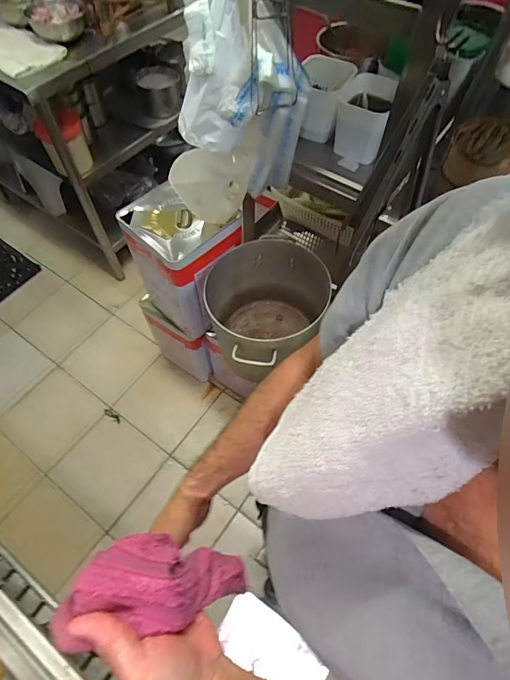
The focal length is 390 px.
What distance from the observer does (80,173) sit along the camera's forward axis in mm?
1309

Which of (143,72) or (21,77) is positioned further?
(143,72)

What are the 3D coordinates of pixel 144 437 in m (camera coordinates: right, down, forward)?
(-0.404, 0.354, 1.413)

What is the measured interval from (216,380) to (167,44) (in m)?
1.296

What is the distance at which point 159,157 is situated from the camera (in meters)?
1.693

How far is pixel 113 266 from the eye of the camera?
5.547 ft

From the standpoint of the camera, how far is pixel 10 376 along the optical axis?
1565 mm

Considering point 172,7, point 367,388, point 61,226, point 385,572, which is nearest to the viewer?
point 367,388

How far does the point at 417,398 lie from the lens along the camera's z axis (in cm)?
16.2

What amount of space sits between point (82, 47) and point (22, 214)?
3.164ft

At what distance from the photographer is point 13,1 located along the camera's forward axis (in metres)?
1.130

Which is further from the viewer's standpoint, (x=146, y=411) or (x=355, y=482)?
(x=146, y=411)

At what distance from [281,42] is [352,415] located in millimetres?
694

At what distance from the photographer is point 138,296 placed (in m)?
1.700

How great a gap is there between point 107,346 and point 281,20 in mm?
1267

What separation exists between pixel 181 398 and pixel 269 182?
0.897m

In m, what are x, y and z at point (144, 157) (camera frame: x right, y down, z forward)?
(-0.479, -0.791, 1.676)

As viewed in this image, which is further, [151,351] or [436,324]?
[151,351]

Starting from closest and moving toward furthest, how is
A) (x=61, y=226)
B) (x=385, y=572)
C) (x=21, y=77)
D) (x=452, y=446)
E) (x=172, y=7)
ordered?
1. (x=452, y=446)
2. (x=385, y=572)
3. (x=21, y=77)
4. (x=172, y=7)
5. (x=61, y=226)

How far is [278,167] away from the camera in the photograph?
822 millimetres

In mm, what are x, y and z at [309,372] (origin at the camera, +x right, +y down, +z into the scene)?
(58, 34, 408)

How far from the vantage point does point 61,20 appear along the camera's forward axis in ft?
3.540

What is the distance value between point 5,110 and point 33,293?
688 millimetres
